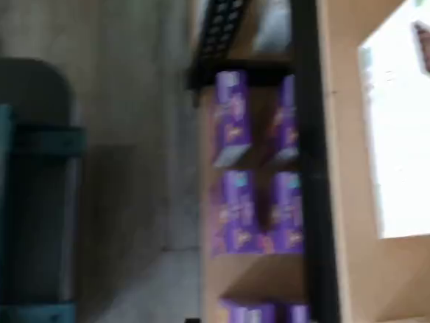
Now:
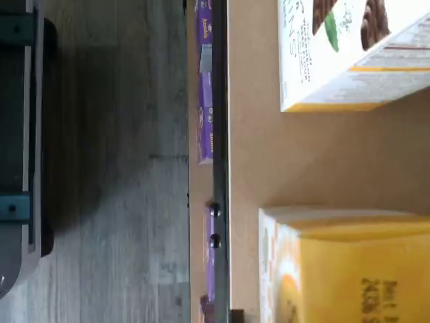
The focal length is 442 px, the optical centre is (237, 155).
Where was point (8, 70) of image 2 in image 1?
[52, 177]
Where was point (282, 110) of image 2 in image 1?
[381, 237]
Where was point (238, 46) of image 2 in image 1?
[342, 184]
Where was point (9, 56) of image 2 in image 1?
[54, 164]
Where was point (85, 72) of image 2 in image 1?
[100, 169]
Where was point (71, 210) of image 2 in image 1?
[83, 309]
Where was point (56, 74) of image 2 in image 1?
hidden
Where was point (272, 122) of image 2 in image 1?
[375, 247]
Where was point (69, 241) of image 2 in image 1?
out of view
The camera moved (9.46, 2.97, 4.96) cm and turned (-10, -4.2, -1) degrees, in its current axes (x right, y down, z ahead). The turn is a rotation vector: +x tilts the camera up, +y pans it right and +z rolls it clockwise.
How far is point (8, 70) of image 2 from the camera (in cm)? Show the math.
Match in image 1: (52, 177)
Lens distortion: small
Corrected for the turn = (52, 177) rotated by (10, 4.2, 1) degrees = (88, 97)
Shift in x = 88 - 8 = 80 px
Pixels from centre = 88 - 237 = -149 px
Depth = (focal length * move right - pixels from centre * move ahead) / shift = (442 * 9.46 - (-149) * 4.96) / 80 = (4181.32 - (-739.04)) / 80 = 4920.36 / 80 = 61.5 cm
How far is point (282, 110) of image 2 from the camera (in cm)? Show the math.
Match in image 1: (381, 237)
Lens distortion: small
Corrected for the turn = (381, 237) rotated by (10, 4.2, 1) degrees = (414, 163)
Shift in x = 414 - 282 = 132 px
Pixels from centre = 414 - 237 = 177 px
Depth = (focal length * move right - pixels from centre * move ahead) / shift = (442 * 9.46 - 177 * 4.96) / 132 = (4181.32 - 877.92) / 132 = 3303.4 / 132 = 25.0 cm
